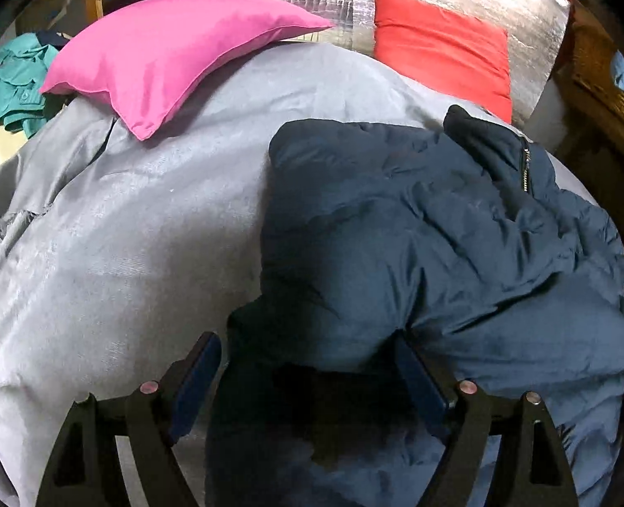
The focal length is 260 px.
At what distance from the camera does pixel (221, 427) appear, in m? 0.084
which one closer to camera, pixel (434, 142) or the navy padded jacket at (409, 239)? navy padded jacket at (409, 239)
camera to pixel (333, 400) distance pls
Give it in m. 0.092
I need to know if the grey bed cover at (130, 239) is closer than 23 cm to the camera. Yes.
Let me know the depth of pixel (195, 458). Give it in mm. 85
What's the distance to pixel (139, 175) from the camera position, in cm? 19.8
